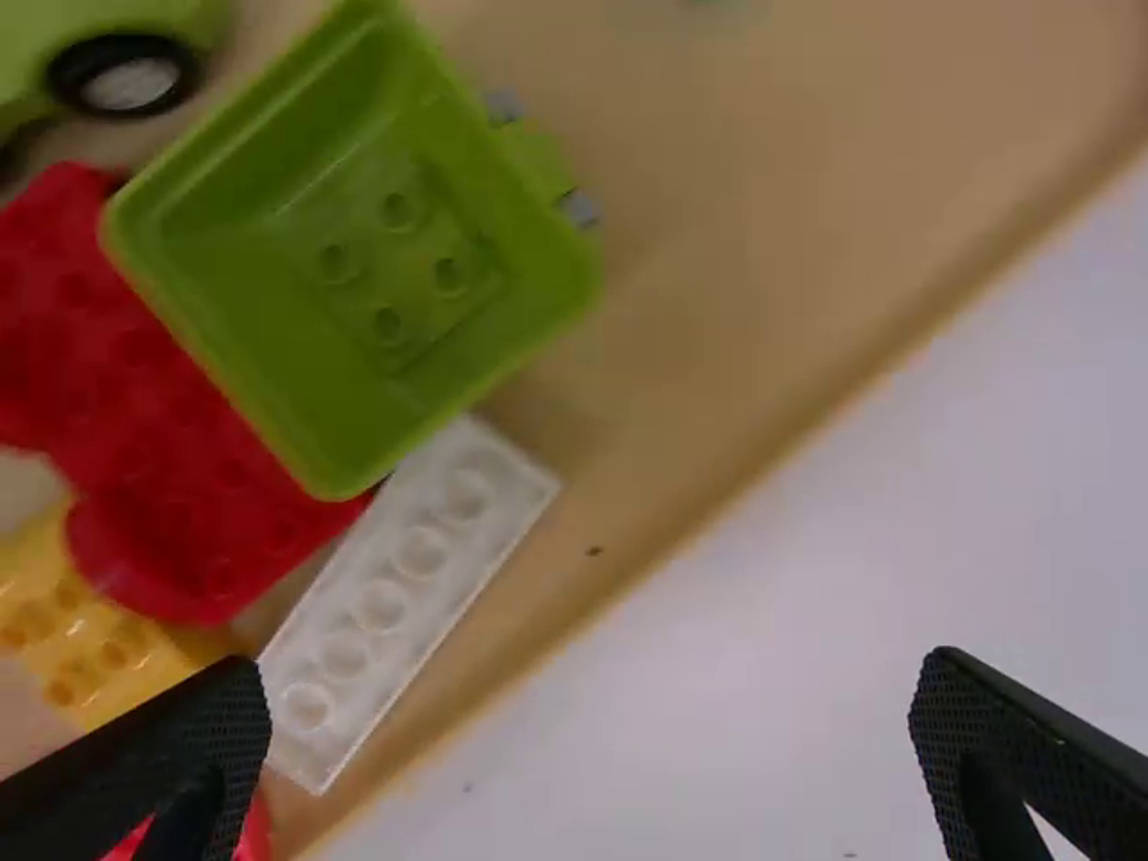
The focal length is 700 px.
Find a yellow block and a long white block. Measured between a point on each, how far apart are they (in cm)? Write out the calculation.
Yellow block: at (72, 635), depth ≈ 15.6 cm
Long white block: at (404, 582), depth ≈ 16.2 cm
Difference in the image plane ≈ 7.4 cm
Depth difference = 16.2 - 15.6 = 0.6 cm
Total distance = √(difference in the image plane² + depth difference²) = √(7.4² + 0.6²) = 7.4 cm
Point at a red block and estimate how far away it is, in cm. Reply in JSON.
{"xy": [200, 467], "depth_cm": 14.6}
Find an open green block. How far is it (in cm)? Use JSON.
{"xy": [361, 269], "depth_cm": 14.2}
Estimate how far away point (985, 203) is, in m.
0.158
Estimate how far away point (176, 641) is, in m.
0.159
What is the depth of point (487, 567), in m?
0.161
